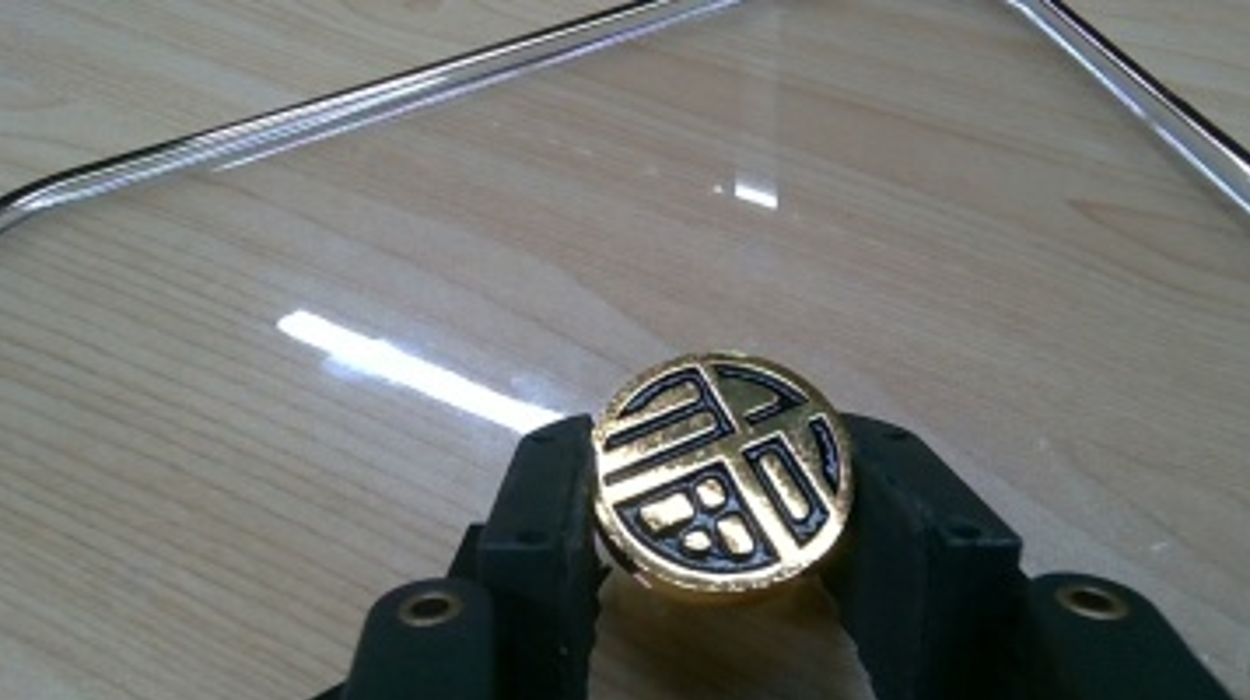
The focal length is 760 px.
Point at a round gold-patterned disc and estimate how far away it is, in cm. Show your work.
Pixel: (716, 439)
Endpoints: (595, 481), (850, 469)
Apparent size = sqrt((850 - 595)**2 + (481 - 469)**2) = 255 px
Real size ~ 2.9 cm
Depth = focal length * real size / apparent size = 760 * 2.9 / 255 = 8.6 cm
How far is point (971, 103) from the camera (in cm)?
16.6
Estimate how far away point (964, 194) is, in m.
0.153
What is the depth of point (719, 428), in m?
0.089
